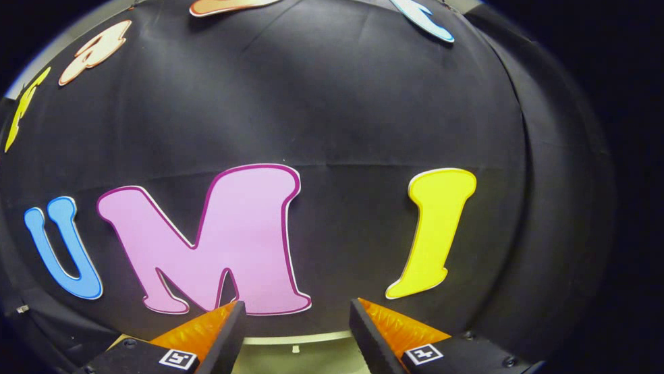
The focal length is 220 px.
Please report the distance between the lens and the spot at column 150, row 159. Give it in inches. 9 inches.
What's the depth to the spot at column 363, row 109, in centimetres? 29 centimetres.
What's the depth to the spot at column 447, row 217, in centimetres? 35 centimetres.
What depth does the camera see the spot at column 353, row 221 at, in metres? 0.31 metres.
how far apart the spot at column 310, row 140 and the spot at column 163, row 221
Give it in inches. 10 inches.
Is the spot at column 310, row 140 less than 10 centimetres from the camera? No.
